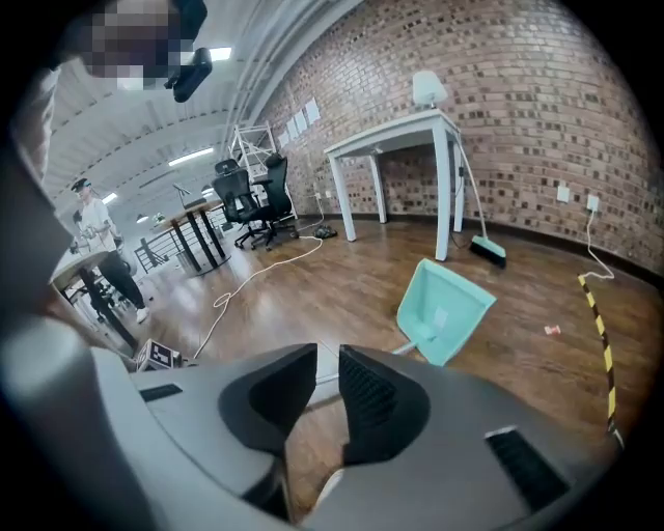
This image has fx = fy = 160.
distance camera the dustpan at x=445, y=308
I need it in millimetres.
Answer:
381 mm.
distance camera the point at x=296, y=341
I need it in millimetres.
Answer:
573 mm.
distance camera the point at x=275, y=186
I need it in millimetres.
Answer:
1696 mm.
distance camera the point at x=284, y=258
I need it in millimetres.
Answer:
1341 mm.
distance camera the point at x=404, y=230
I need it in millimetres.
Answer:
1257 mm.
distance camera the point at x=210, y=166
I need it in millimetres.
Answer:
4328 mm.
